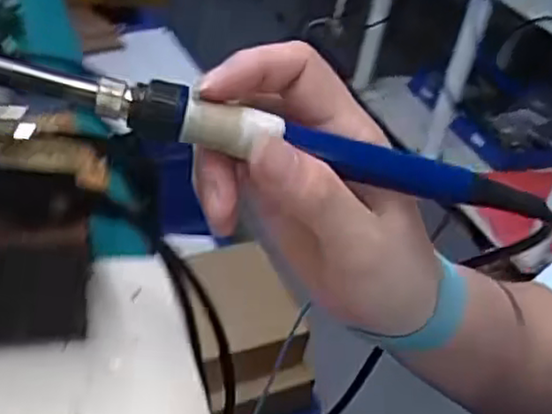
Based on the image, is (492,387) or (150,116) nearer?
(150,116)

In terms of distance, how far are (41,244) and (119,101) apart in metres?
0.093

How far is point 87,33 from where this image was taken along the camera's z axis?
1389 millimetres

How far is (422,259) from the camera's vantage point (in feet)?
0.825

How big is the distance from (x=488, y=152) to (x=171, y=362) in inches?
61.50

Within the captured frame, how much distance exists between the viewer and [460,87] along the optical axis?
163.1 centimetres

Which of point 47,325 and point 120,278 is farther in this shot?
point 120,278

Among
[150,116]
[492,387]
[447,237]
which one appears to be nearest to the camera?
[150,116]

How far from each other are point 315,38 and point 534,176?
75.7 cm

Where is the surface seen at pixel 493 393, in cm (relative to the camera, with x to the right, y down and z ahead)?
(10.3, 8.9, 33.2)

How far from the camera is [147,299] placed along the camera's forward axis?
13.42 inches

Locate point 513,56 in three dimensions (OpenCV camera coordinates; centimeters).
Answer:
(58.5, -37.3, 173.7)

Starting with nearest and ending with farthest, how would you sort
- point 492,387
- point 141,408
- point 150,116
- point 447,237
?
point 150,116 → point 141,408 → point 492,387 → point 447,237

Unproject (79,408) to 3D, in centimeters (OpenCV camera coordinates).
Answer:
(-8.6, 8.8, 29.0)

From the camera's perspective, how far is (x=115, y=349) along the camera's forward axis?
0.315 metres

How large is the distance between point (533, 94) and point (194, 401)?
1700mm

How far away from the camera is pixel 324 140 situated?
0.735ft

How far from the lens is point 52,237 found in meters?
0.273

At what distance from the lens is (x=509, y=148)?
174.4cm

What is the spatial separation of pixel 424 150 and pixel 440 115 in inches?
3.64

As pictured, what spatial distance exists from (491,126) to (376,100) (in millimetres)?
326

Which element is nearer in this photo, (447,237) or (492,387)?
(492,387)

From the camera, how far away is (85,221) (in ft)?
0.907
